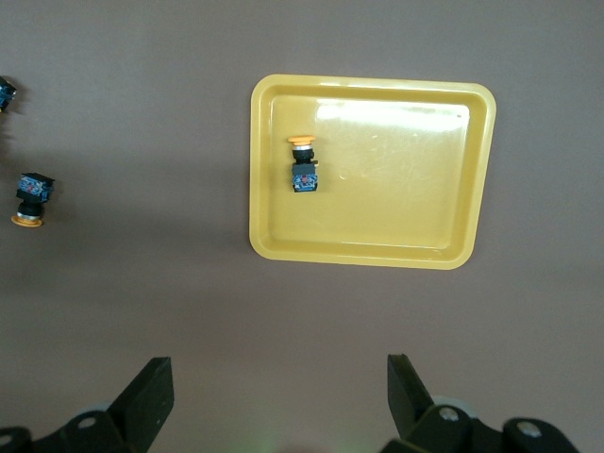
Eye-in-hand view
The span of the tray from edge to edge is 335 mm.
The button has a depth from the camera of 518 mm.
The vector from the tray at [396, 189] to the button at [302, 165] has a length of 147 mm.
